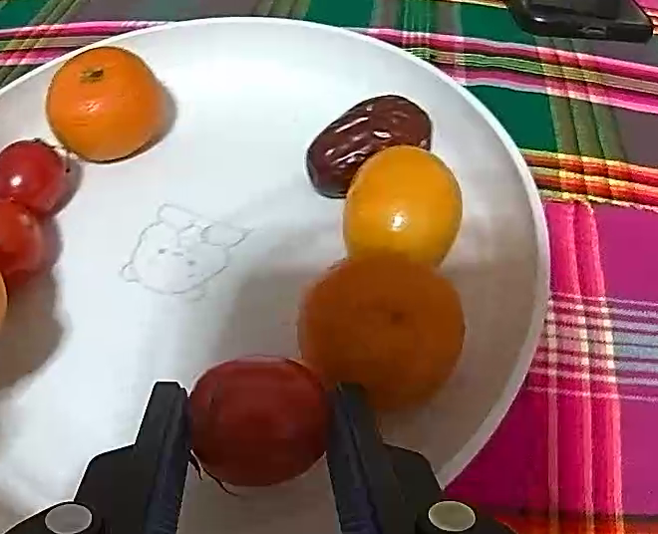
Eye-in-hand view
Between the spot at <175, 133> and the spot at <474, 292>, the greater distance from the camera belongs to the spot at <175, 133>.
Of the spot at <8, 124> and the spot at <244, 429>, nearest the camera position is the spot at <244, 429>.
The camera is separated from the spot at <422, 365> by 12.5 centimetres.
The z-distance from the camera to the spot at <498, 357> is 13.5 centimetres.
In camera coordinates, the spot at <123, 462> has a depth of 9.1 centimetres.
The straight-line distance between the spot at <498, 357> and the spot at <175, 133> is 13.5 centimetres.
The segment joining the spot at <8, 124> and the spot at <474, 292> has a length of 16.5 centimetres.
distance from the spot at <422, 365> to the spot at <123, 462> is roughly 6.3 centimetres
